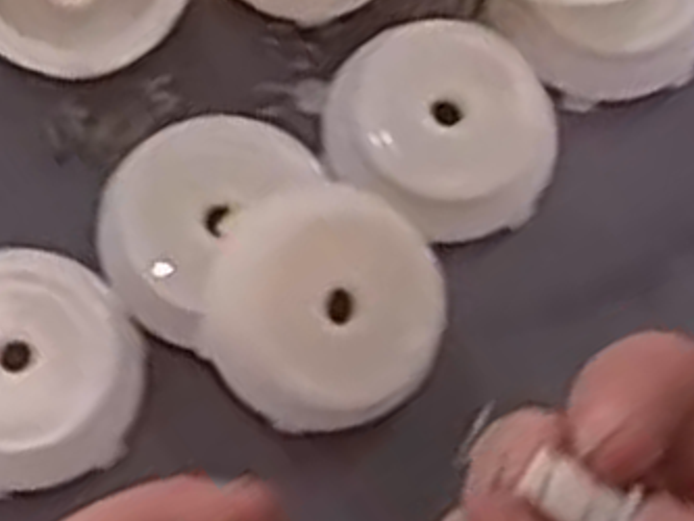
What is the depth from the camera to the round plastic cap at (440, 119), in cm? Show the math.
Edges: (322, 132), (558, 132)
Physical span across the view ≈ 5.5 cm
Span in the image = 558 - 322 = 236 px
Focal length ≈ 1570 px
Distance from the camera = focal length * physical span / span in the image = 1570 * 5.5 / 236 = 36.6 cm
